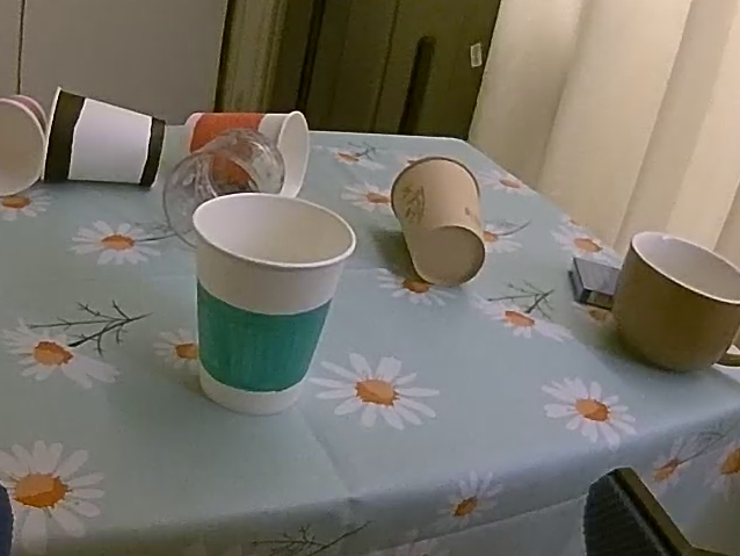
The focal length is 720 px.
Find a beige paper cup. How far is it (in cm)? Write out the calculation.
Position in the image: (440, 218)
Opposite edges: (399, 228), (481, 215)
Span in the image = √((481 − 399)² + (228 − 215)²) = 83 px
Real span ≈ 5.9 cm
Distance from the camera = focal length × real span ÷ span in the image = 720 × 5.9 ÷ 83 = 51.2 cm
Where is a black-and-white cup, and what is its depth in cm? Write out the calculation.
Position in the image: (106, 137)
Opposite edges: (101, 183), (110, 104)
Span in the image = √((110 − 101)² + (183 − 104)²) = 80 px
Real span ≈ 6.2 cm
Distance from the camera = focal length × real span ÷ span in the image = 720 × 6.2 ÷ 80 = 55.8 cm
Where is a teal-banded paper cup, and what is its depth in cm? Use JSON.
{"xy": [271, 305], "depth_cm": 31.1}
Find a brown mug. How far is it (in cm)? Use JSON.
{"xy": [683, 300], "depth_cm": 41.0}
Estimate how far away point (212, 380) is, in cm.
34.6
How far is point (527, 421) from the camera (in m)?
0.378
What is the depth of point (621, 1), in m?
1.105
